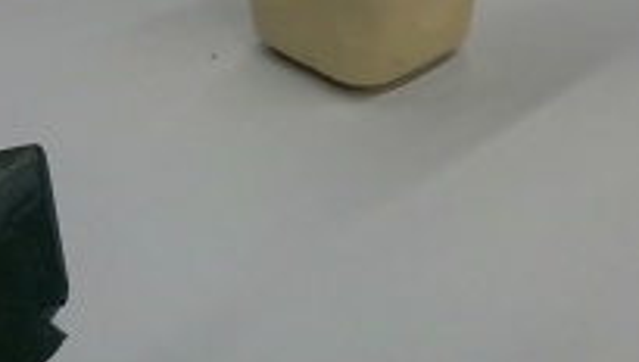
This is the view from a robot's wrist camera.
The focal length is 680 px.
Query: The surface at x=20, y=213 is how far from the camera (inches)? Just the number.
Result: 2.9
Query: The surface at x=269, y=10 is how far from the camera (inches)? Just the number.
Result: 11.6
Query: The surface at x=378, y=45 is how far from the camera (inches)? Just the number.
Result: 10.7
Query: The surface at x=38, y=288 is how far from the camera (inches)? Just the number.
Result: 3.0
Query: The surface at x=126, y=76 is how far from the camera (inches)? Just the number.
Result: 11.9
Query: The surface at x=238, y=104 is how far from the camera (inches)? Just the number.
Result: 11.2
